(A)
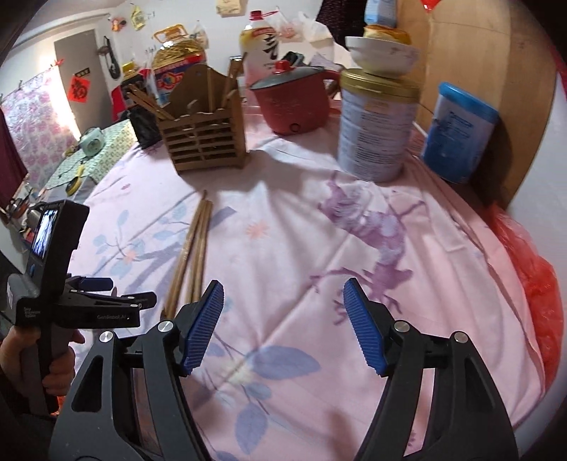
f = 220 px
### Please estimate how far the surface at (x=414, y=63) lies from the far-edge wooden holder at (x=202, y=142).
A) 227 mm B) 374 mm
B

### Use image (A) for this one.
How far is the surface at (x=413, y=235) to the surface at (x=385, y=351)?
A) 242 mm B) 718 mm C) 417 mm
A

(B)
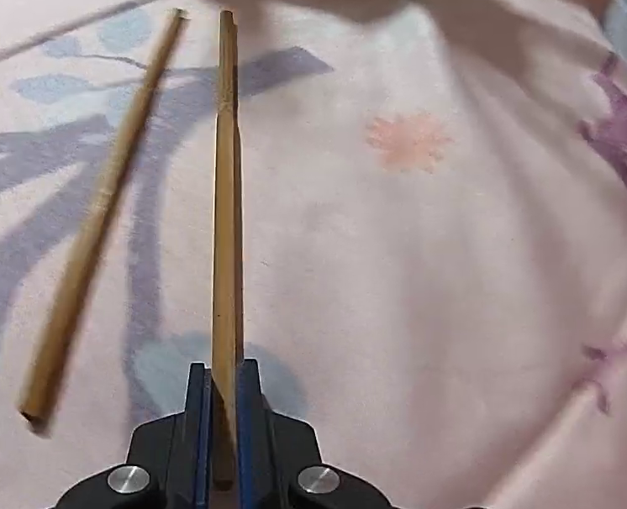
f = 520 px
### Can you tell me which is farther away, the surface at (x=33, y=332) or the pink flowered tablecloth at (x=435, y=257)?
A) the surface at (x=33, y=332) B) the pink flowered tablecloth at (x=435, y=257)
B

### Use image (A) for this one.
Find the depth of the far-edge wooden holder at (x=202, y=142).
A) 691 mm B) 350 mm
B

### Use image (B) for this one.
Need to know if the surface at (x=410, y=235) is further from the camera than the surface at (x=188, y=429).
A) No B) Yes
B

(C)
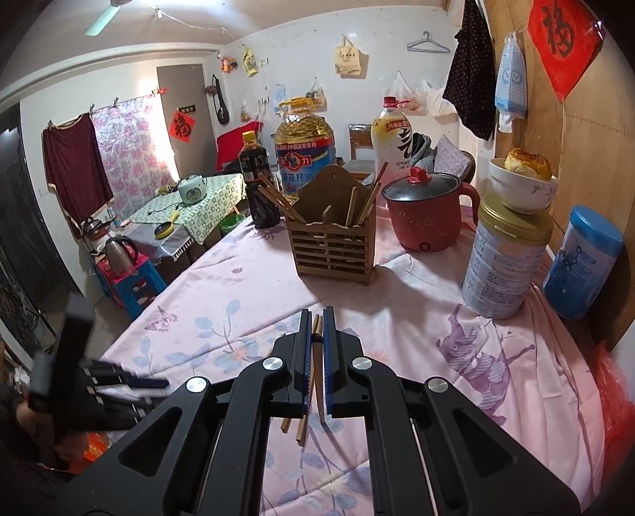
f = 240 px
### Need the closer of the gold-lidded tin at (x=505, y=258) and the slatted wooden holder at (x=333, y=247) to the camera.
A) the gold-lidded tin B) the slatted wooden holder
A

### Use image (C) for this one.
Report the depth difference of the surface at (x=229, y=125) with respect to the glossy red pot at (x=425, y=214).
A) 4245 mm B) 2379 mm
B

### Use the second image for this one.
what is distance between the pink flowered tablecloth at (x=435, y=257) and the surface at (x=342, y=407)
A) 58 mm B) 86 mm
A

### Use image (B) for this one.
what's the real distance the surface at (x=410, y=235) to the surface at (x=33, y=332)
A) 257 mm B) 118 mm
B

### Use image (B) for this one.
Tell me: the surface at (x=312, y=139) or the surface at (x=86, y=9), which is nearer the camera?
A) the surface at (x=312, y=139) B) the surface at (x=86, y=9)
A

